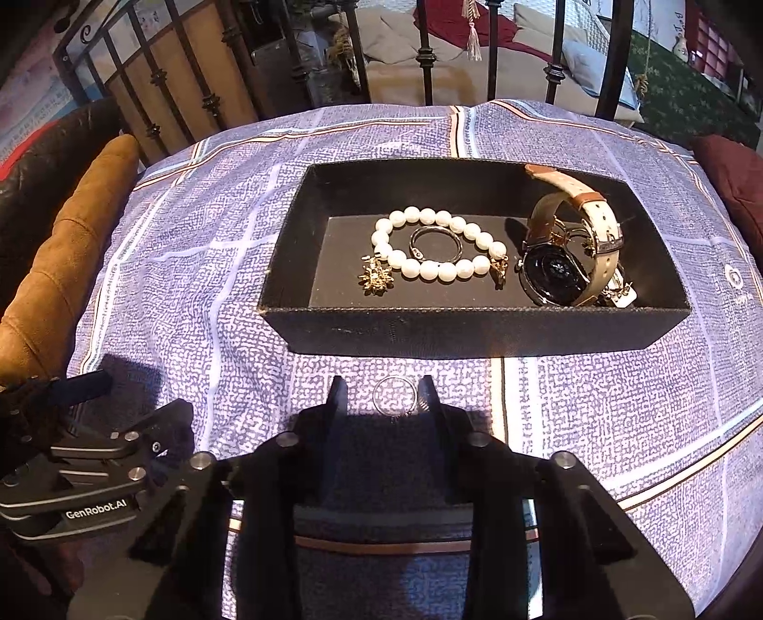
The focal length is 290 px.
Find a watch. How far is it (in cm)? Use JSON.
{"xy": [552, 276], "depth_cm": 13.4}
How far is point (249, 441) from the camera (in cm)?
11.6
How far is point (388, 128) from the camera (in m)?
0.234
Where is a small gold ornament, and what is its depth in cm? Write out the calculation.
Position in the image: (377, 278)
Edge pixels: (375, 255), (375, 294)
Size in the image = 294 - 255 = 39 px
True size ≈ 2.0 cm
Depth = focal length · true size / size in the image = 290 · 2.0 / 39 = 14.9 cm
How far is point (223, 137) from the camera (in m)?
0.274
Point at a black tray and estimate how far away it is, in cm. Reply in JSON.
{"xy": [345, 325], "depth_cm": 10.9}
